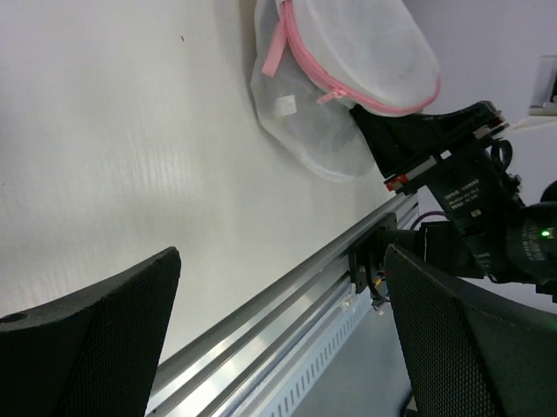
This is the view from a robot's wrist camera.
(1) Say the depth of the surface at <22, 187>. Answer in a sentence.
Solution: The surface at <22, 187> is at a depth of 6 inches.
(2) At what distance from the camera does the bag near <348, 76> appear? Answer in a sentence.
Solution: The image puts the bag near <348, 76> at a depth of 10 inches.
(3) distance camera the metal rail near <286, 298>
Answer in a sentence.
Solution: The camera is separated from the metal rail near <286, 298> by 14 inches.
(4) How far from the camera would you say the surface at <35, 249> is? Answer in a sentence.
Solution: From the viewpoint of this photo, the surface at <35, 249> is 7 inches away.
